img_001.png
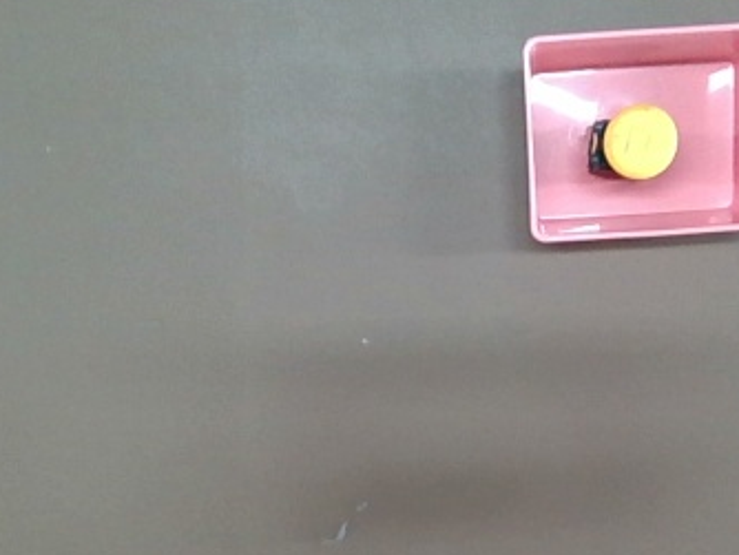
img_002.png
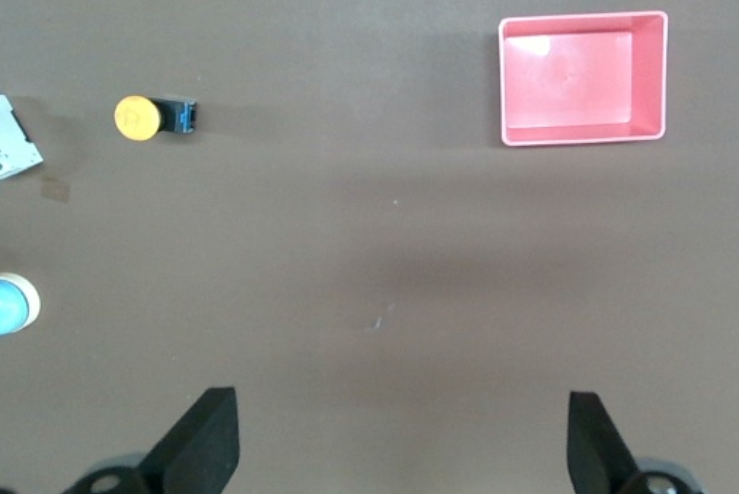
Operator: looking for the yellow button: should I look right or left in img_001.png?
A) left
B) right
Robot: B
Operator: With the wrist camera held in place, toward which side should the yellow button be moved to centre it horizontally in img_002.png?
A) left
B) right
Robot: B
